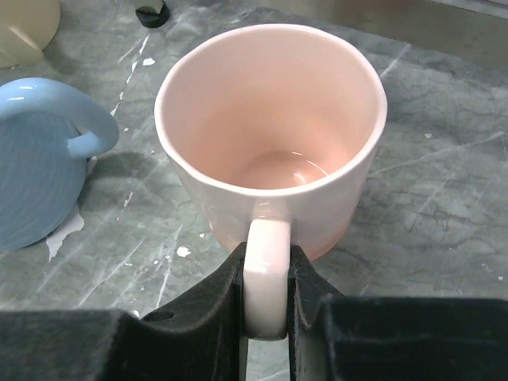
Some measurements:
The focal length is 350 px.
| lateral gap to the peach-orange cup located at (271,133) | 0.5cm to the left |
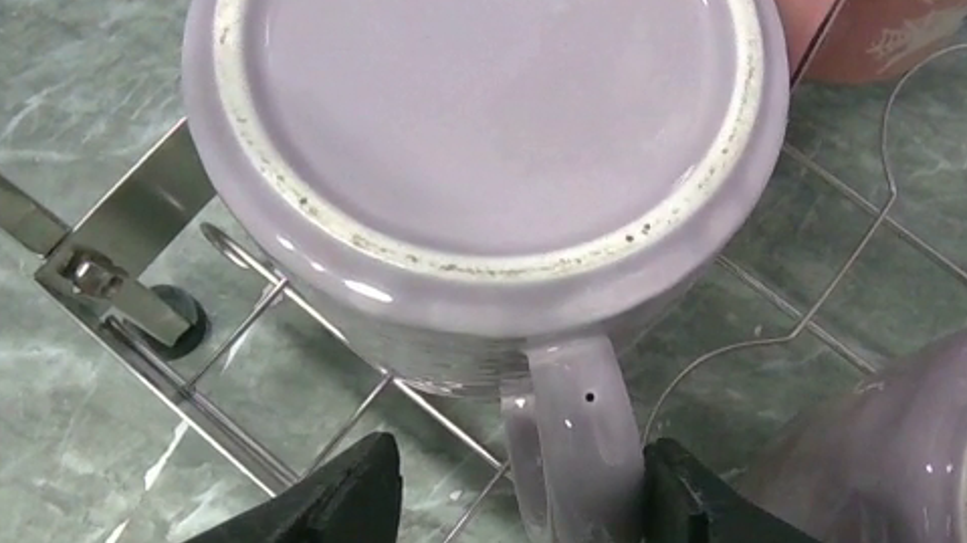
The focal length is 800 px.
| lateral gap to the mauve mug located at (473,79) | 0.9cm to the left |
